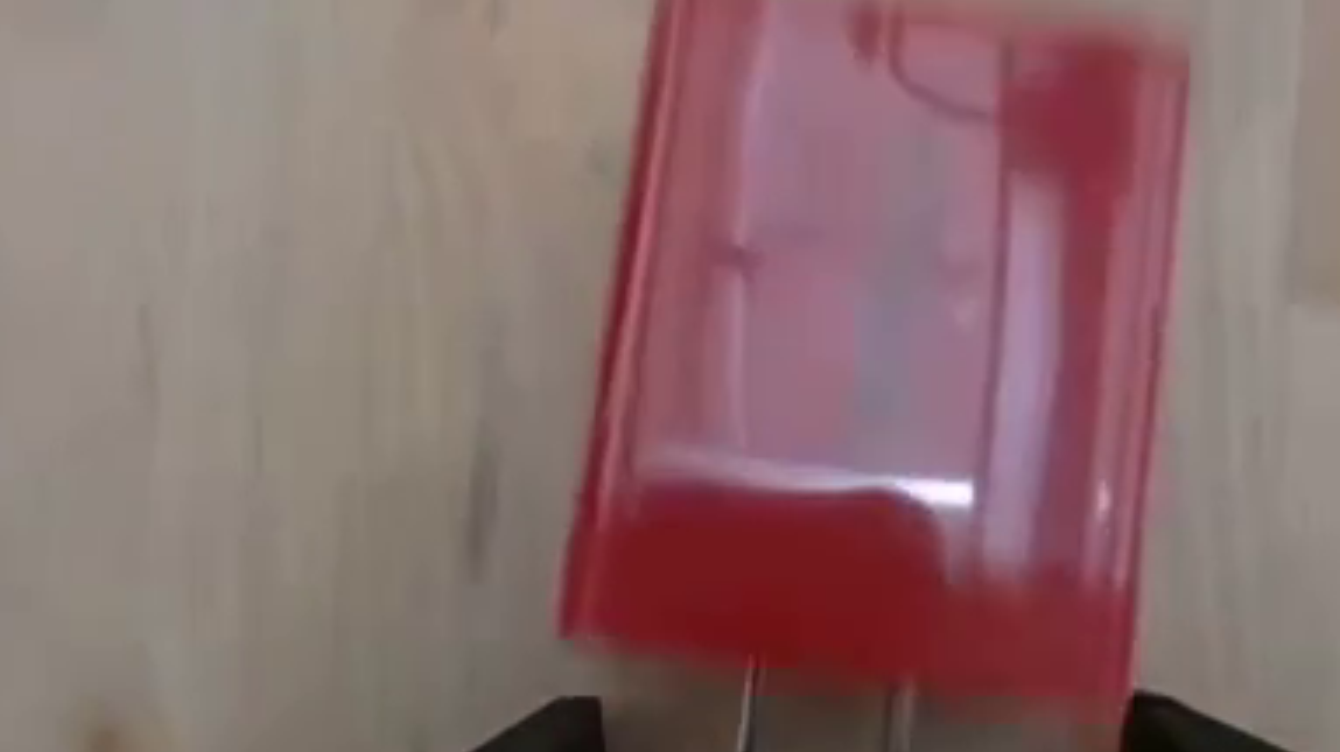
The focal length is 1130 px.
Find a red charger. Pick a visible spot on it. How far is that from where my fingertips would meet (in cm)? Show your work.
Where the fingertips would meet: pixel (858, 735), depth ≈ 10.9 cm
Red charger: pixel (862, 501), depth ≈ 8.5 cm
Ahead = object depth - fingertip depth = 8.5 - 10.9 = -2.4 cm
Right of the fingertips ≈ -0.2 cm
Down from the fingertips ≈ -2.2 cm
Straight-line distance = √(ahead² + right² + down²) = √((-2.4)² + (-0.2)² + (-2.2)²) = 3.3 cm
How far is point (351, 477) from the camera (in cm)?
11.4
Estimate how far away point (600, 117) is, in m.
0.118
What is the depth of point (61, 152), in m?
0.117
